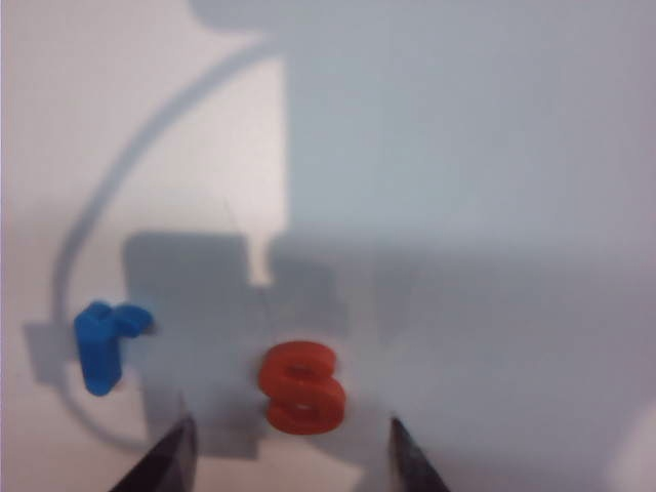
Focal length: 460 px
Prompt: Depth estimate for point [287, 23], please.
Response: 9.1cm.

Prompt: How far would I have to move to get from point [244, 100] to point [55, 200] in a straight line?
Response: 5.0cm.

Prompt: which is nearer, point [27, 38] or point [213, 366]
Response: Point [27, 38].

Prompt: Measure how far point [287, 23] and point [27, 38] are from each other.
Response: 5.4cm.

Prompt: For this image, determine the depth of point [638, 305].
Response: 10.5cm.

